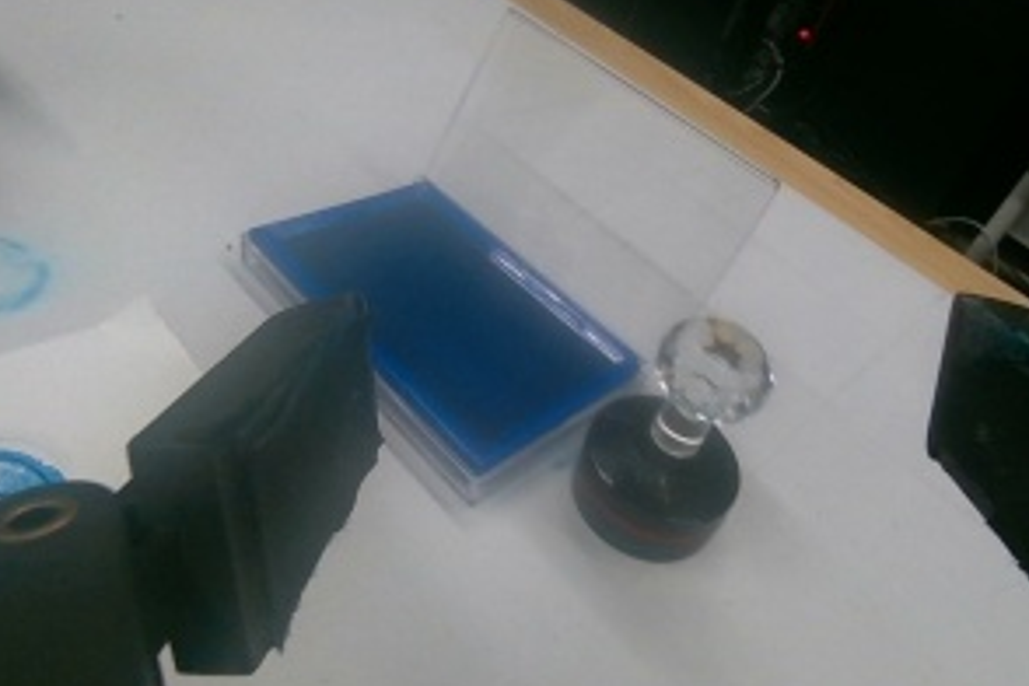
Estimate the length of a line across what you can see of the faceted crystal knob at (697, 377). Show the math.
Actual size ≈ 3.0 cm
Endpoints: (669, 335), (727, 422)
Size in the image = sqrt((727 - 669)^2 + (422 - 335)^2) = 105 px
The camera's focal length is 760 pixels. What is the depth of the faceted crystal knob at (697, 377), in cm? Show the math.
Distance from the camera = focal length * actual size / size in the image = 760 * 3.0 / 105 = 21.7 cm
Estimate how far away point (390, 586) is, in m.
0.21
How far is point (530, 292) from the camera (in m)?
0.30
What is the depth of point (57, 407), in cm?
22.4
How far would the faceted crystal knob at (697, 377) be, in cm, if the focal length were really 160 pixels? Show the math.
Distance from the camera = focal length * actual size / size in the image = 160 * 3.0 / 105 = 4.6 cm
